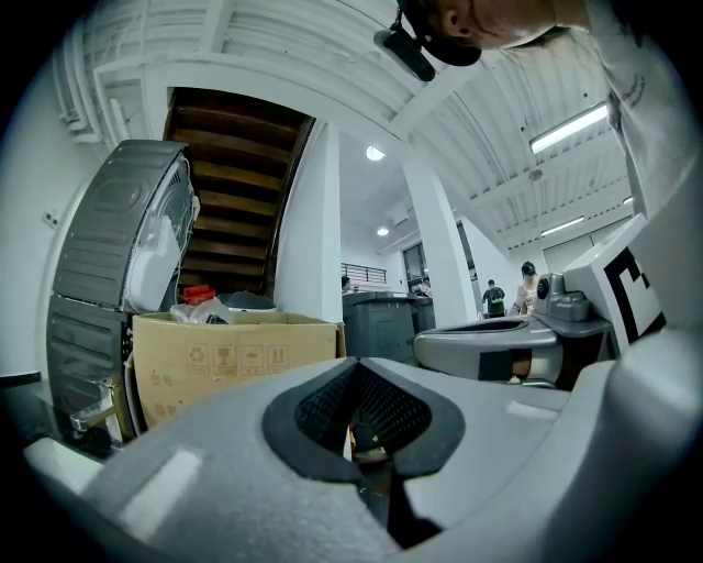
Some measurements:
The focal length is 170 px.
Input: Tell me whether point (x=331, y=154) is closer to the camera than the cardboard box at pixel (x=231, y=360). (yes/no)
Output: no
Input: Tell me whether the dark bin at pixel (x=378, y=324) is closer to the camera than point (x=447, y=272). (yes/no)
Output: yes
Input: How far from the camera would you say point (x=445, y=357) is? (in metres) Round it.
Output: 0.10 m
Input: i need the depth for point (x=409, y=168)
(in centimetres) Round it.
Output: 143 cm
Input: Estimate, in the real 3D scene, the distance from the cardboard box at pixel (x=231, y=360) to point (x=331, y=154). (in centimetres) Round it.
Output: 120 cm
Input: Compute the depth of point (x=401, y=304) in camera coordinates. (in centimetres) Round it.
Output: 107 cm
